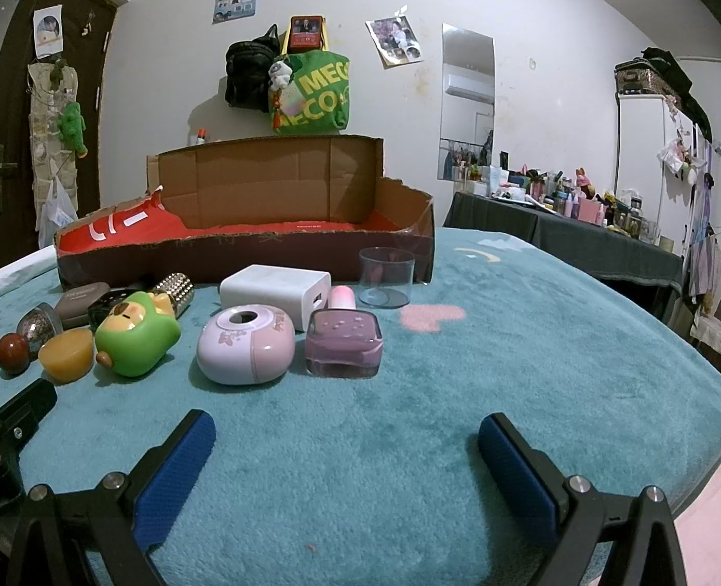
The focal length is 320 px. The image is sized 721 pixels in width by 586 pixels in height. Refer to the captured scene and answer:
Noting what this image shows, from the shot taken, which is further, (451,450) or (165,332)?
(165,332)

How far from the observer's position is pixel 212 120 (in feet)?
3.976

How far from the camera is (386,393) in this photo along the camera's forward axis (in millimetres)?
131

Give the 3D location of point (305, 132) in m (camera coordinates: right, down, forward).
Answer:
(-0.222, -0.687, 1.221)

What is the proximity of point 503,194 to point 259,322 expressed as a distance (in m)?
1.394

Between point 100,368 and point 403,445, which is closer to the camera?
point 403,445

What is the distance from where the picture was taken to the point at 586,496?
0.052m

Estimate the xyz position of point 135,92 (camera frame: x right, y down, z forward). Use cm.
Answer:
(-110.1, -105.9, 106.1)

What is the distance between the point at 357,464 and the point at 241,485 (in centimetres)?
3.9

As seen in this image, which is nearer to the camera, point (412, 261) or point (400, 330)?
point (400, 330)

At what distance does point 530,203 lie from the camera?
122.9 centimetres

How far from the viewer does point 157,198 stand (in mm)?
418

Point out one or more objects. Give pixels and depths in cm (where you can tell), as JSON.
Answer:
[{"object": "teal plush blanket", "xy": [528, 370], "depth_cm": 15.0}, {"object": "narrow mirror", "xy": [468, 105]}, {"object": "white cabinet", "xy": [639, 146]}, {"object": "dark-draped side table", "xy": [569, 235], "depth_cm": 90.2}]

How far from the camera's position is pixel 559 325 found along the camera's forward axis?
20.4 cm

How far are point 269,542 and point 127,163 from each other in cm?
177.9

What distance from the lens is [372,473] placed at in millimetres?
91

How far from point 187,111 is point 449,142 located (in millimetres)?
1269

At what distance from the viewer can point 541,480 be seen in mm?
62
